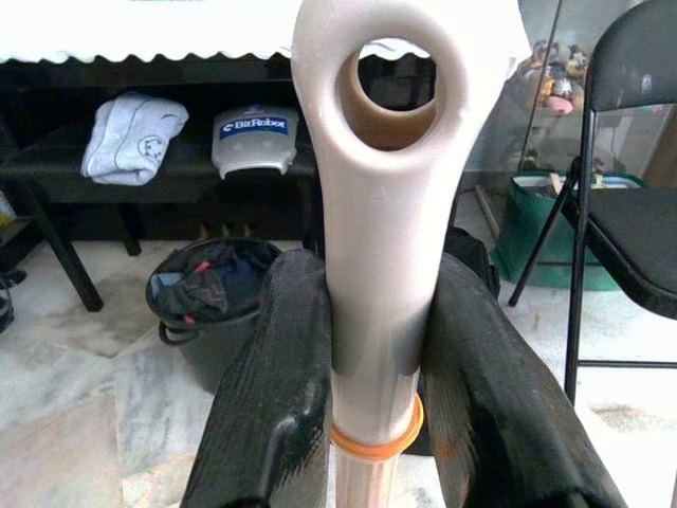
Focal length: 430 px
Report the depth value at the point at (187, 149).
[1] 25.0 centimetres
[2] 47.1 centimetres
[3] 88.6 centimetres
[3] 88.6 centimetres
Report the depth value at the point at (61, 234).
[1] 145.5 centimetres
[2] 207.0 centimetres
[3] 102.2 centimetres
[4] 71.8 centimetres
[3] 102.2 centimetres
Report the depth value at the point at (517, 300).
[1] 109.6 centimetres
[2] 59.3 centimetres
[1] 109.6 centimetres
Report the depth value at the point at (123, 118).
[1] 46.8 centimetres
[2] 25.4 centimetres
[3] 86.2 centimetres
[3] 86.2 centimetres
Report the depth value at the point at (120, 469).
[1] 39.8 centimetres
[2] 170.6 centimetres
[3] 82.4 centimetres
[3] 82.4 centimetres
